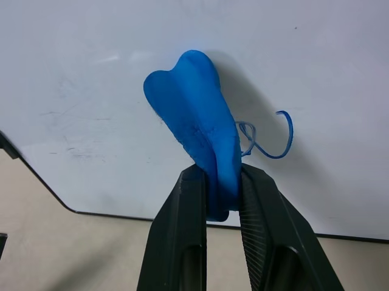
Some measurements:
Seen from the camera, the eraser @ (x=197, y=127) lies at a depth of 3.6in.
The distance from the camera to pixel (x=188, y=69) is 3.7in.
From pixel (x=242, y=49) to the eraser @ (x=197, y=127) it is 1.7in.
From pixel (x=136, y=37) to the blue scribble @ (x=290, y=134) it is 3.7in.
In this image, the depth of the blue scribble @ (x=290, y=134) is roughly 5.1in.
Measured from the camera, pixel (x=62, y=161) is 7.8in away.
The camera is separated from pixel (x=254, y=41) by 4.0in.
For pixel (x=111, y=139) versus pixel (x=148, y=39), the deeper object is pixel (x=111, y=139).
